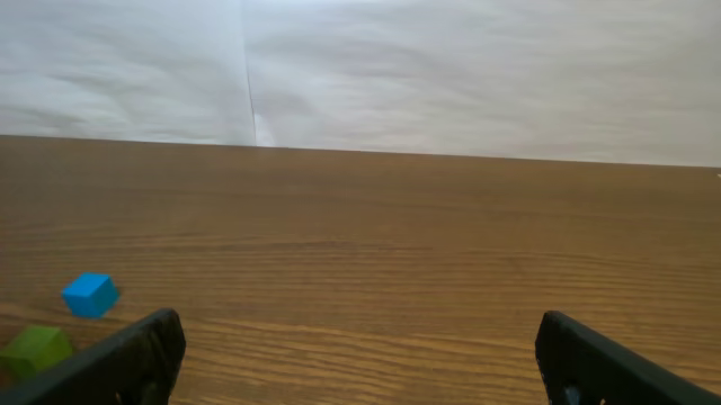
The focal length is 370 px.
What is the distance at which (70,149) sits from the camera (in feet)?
2.071

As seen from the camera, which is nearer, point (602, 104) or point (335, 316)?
point (335, 316)

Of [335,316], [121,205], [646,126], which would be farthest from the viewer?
[646,126]

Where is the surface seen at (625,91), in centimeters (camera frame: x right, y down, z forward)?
(39.7, -17.1, 54.3)

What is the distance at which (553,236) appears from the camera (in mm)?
430

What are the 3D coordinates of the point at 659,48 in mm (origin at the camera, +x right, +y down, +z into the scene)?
(418, -220, 509)

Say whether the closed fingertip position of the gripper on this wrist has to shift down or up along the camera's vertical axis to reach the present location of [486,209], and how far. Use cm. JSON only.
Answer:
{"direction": "up", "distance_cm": 2.6}

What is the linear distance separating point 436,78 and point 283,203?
0.980 feet

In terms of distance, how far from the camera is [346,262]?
0.385 m

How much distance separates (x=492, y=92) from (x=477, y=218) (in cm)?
22.3

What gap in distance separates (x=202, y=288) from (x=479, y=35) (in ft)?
1.599

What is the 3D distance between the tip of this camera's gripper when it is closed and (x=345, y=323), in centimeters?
22.9

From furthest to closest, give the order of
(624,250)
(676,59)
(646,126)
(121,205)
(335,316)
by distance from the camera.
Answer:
1. (646,126)
2. (676,59)
3. (121,205)
4. (624,250)
5. (335,316)

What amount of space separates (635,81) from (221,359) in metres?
0.644

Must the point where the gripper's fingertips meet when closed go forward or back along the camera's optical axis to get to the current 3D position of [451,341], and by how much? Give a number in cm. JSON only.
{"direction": "forward", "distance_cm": 20.3}

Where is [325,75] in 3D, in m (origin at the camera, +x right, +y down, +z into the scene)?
(-0.052, -0.205, 0.576)

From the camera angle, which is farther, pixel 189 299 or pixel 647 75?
pixel 647 75

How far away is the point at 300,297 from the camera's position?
34.2cm

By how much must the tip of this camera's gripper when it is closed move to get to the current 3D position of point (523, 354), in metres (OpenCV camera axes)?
(0.131, 0.088, 0.193)

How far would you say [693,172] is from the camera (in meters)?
0.584

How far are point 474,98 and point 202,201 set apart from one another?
428mm

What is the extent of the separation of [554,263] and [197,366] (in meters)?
0.353

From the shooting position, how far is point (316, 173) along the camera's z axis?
1.846ft

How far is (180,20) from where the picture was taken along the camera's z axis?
55.4 cm

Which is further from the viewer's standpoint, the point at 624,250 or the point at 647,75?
the point at 647,75

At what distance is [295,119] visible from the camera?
61.8cm

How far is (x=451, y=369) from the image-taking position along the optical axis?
0.280m
